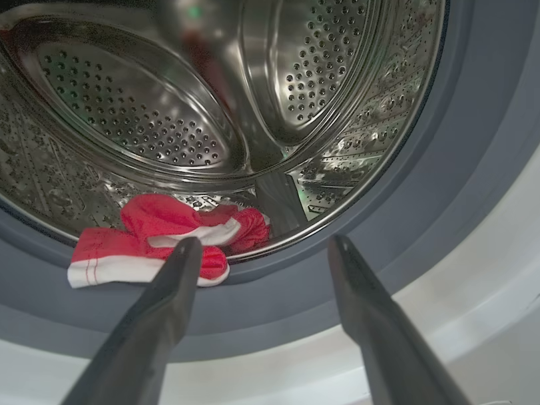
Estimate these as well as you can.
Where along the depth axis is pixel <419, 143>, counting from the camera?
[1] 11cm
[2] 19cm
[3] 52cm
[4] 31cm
2
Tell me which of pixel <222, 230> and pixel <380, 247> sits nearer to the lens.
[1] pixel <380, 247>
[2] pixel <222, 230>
1
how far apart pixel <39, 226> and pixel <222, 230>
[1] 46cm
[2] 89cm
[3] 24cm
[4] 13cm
4
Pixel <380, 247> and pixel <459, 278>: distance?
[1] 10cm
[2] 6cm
2
